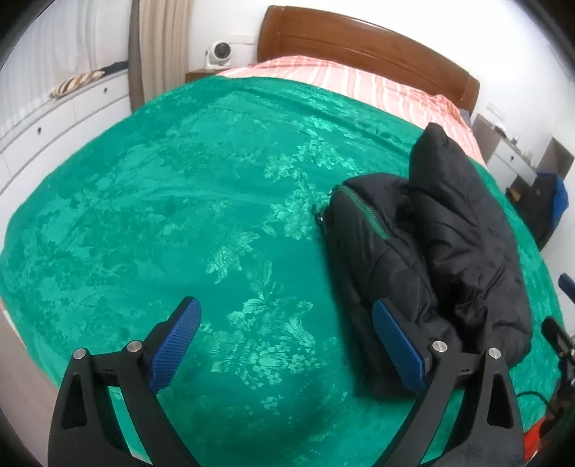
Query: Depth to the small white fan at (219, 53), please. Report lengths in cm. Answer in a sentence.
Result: The distance between the lens and the small white fan at (219, 53) is 133.4 cm.
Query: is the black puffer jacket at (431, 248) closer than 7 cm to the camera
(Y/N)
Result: N
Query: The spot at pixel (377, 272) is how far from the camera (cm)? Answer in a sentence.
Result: Seen from the camera, the spot at pixel (377, 272) lies at a depth of 19.4 cm.
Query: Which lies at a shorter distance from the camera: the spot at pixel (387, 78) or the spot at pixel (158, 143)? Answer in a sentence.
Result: When the spot at pixel (387, 78) and the spot at pixel (158, 143) are compared by distance to the camera, the closer is the spot at pixel (158, 143).
